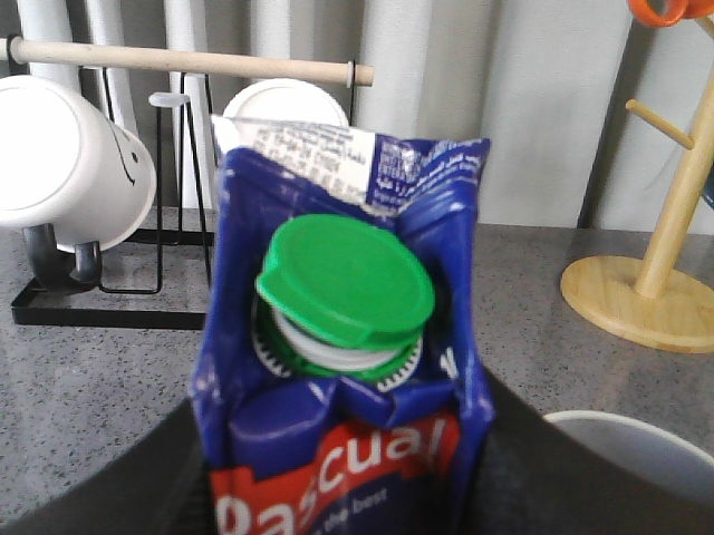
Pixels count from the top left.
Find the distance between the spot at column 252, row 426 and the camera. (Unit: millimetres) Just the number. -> 75
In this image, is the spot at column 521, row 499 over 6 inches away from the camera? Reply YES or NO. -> NO
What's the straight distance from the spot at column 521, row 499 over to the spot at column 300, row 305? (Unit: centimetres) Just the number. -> 3.9
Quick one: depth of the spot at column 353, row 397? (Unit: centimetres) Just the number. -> 8.2
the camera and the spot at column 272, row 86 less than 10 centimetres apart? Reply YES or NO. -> NO
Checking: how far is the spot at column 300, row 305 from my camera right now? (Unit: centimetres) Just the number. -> 7.7
